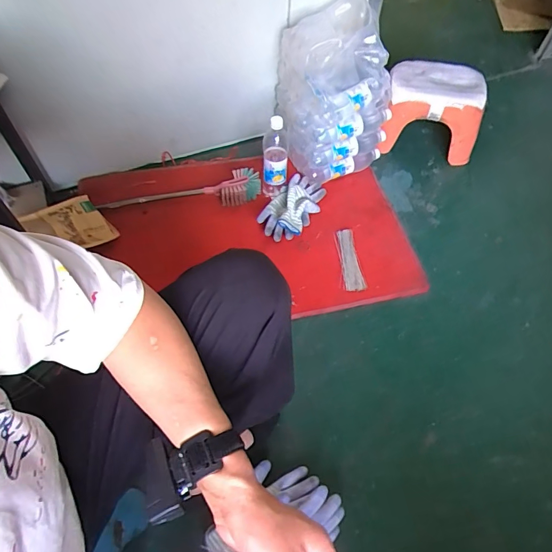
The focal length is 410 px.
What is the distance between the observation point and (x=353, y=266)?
39.93 inches

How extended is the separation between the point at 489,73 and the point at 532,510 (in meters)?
1.483

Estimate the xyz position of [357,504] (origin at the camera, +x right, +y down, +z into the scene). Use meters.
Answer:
(0.150, 0.418, 0.744)

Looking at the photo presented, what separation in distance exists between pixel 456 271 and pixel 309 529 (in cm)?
83.6

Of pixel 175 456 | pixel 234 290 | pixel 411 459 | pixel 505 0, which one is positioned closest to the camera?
pixel 175 456

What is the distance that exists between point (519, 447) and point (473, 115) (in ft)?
2.840

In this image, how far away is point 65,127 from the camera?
121.6 cm

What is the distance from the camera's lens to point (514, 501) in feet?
2.466

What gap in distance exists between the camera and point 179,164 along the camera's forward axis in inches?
50.00

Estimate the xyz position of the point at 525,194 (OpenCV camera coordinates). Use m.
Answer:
(0.731, -0.238, 1.188)

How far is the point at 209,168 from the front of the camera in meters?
1.256

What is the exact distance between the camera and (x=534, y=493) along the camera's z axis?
76.0 cm

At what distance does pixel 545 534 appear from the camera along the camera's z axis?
2.352ft

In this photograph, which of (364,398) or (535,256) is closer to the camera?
(364,398)

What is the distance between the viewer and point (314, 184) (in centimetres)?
118.3

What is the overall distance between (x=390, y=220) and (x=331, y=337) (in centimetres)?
39.0

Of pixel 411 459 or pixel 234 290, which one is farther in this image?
pixel 411 459

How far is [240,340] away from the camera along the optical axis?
462mm

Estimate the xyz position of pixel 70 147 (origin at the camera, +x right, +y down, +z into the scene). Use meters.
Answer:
(-0.632, -0.394, 1.250)

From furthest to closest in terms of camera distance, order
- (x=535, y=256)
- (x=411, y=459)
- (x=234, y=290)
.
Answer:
1. (x=535, y=256)
2. (x=411, y=459)
3. (x=234, y=290)

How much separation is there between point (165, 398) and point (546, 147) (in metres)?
1.456

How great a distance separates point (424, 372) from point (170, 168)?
36.03 inches

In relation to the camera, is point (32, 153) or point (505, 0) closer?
point (32, 153)
